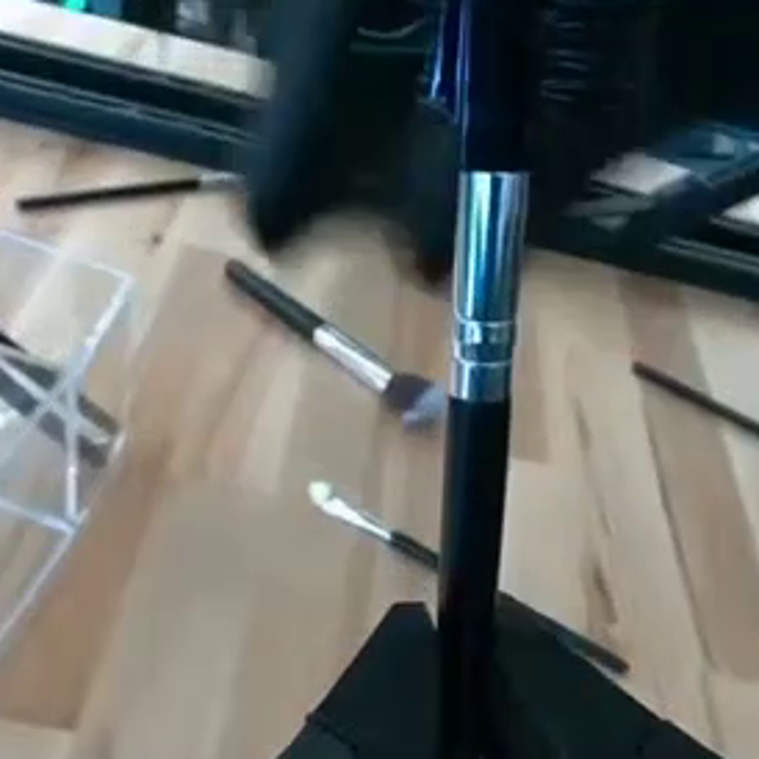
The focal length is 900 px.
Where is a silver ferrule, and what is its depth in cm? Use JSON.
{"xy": [494, 189], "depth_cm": 8.7}
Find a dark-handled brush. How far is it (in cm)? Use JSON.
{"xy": [408, 391], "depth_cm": 42.9}
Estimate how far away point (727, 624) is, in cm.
37.5
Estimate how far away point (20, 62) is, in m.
0.552
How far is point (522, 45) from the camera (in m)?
0.084
